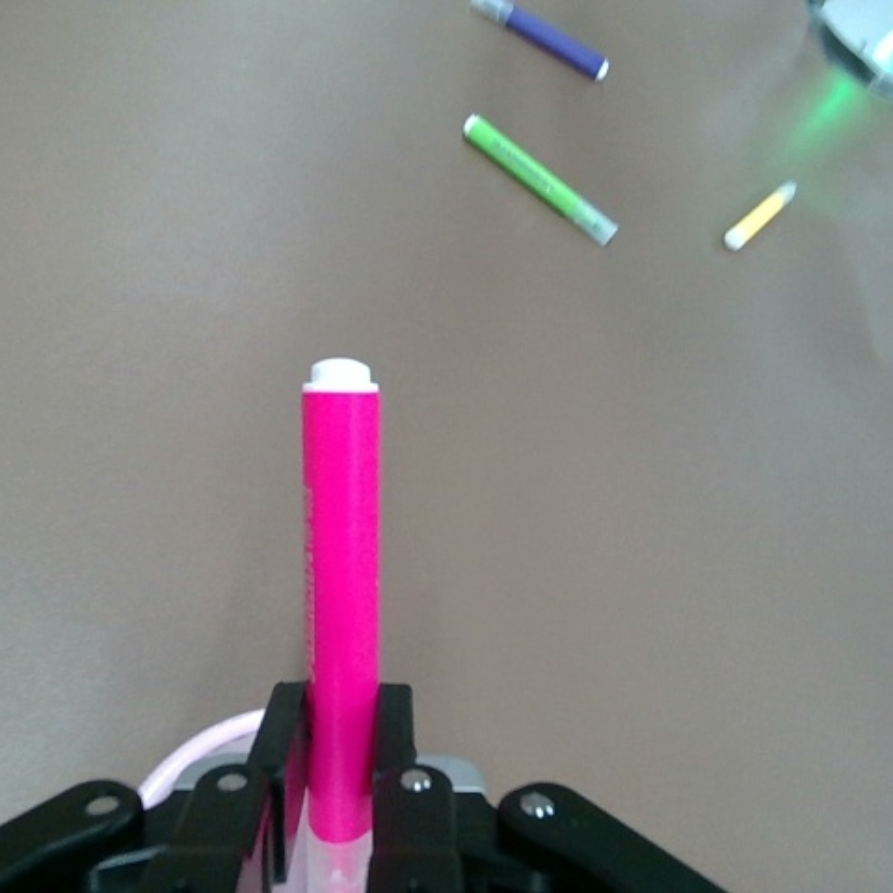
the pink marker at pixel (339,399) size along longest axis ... 9.5 cm
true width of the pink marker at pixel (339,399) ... 1.3 cm
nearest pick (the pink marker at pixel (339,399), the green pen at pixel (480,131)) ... the pink marker
